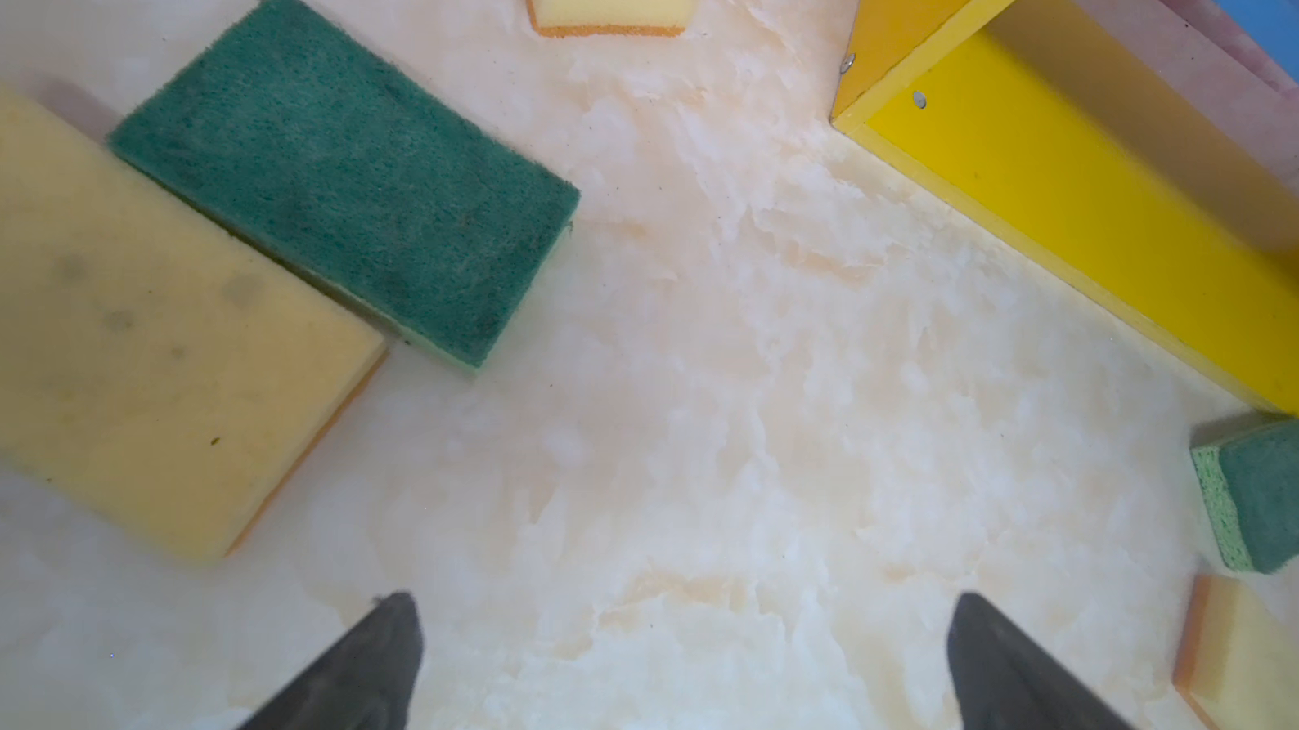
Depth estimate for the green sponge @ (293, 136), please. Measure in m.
It's 0.168 m away.
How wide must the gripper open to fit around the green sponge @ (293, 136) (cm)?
It's about 6.9 cm across.
